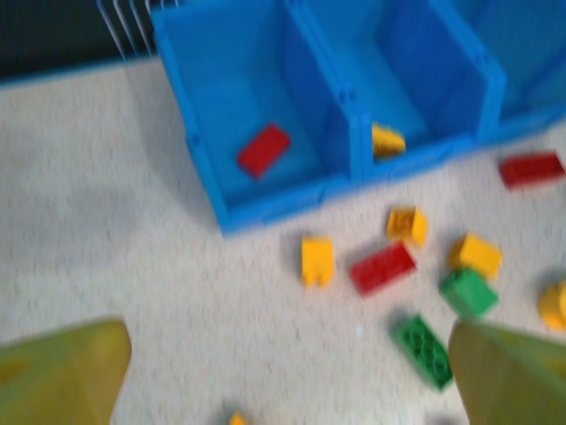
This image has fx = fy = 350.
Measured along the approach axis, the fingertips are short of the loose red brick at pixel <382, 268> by twenty-three centimetres.
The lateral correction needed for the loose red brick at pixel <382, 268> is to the right.
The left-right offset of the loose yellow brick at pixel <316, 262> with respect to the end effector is three centimetres to the right.
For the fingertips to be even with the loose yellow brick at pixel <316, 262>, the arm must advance twenty-two centimetres.
